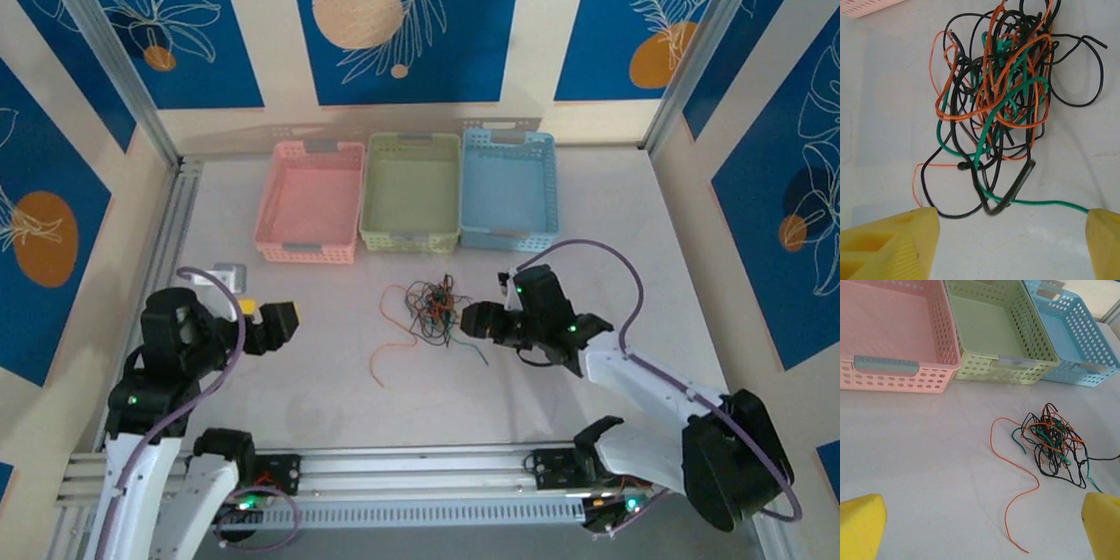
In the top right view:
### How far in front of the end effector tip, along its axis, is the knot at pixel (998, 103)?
72 mm

